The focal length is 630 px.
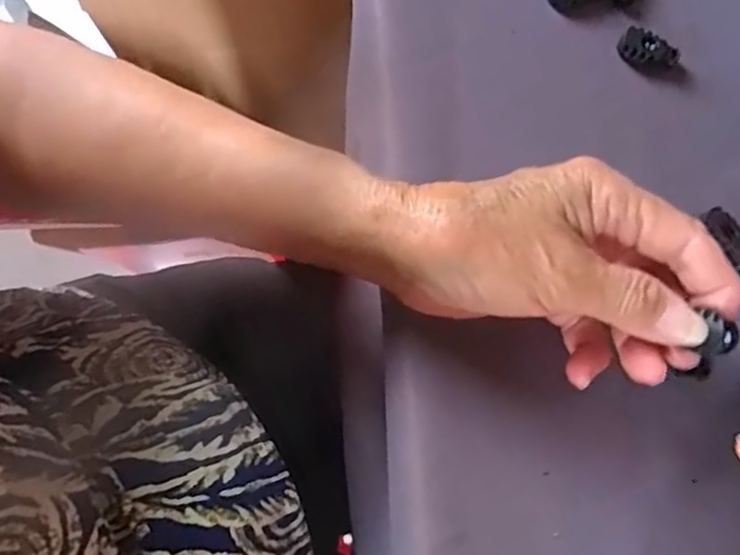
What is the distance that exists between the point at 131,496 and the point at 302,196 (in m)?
0.145

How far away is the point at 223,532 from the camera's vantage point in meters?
0.279

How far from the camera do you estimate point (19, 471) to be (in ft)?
0.672

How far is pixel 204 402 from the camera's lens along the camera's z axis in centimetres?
31.7

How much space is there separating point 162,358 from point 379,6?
214 millimetres

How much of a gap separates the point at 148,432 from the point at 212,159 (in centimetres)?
12.8

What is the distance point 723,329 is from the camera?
22.5 centimetres

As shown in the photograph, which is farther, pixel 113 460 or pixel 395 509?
pixel 395 509

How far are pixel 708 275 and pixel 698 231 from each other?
0.054ft

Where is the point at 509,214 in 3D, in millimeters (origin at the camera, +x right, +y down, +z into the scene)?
(49, -22, 221)

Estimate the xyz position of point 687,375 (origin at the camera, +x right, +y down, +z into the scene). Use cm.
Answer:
(14.3, 4.4, 28.1)

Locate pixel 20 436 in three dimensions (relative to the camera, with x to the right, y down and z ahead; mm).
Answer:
(-120, 55, 215)

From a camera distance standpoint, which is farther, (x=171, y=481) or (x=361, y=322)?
(x=361, y=322)

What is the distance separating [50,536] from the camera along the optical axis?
0.684 feet

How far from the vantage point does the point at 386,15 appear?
325 millimetres

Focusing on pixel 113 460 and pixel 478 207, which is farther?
pixel 113 460

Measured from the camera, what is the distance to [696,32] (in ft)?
1.021

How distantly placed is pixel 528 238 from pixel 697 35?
0.580 ft

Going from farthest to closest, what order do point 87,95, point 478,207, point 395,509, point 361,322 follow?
point 361,322 → point 395,509 → point 87,95 → point 478,207

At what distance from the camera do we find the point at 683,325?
0.751 ft

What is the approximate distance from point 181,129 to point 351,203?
0.272 ft

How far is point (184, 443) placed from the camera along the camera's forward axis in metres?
0.294

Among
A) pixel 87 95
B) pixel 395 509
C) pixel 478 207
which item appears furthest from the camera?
pixel 395 509
